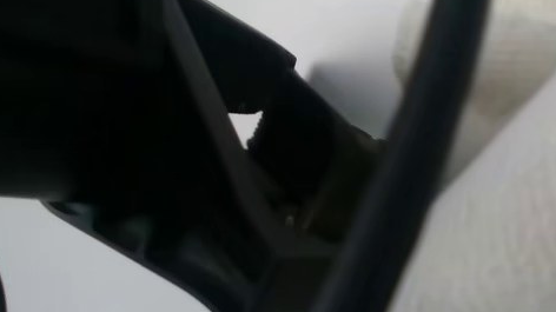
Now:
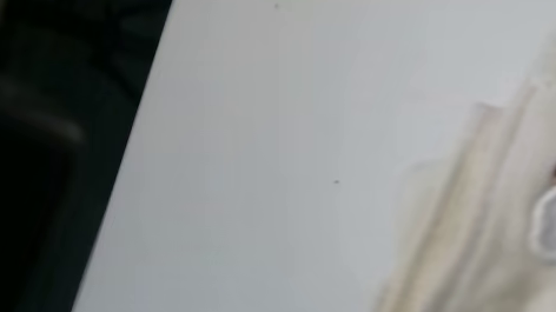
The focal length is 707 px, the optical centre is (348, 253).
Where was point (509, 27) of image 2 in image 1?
out of view
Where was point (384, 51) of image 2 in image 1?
out of view
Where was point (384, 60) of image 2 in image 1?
out of view
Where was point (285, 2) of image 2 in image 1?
out of view
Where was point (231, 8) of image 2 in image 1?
out of view
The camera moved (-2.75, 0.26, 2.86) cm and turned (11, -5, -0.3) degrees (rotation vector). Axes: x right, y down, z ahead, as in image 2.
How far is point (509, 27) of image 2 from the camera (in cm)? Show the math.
In image 1: out of view, so can't triangulate
Depth by eye ~ 21.5 cm
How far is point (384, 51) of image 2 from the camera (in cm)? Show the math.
In image 1: out of view, so can't triangulate
Depth by eye ~ 26.0 cm
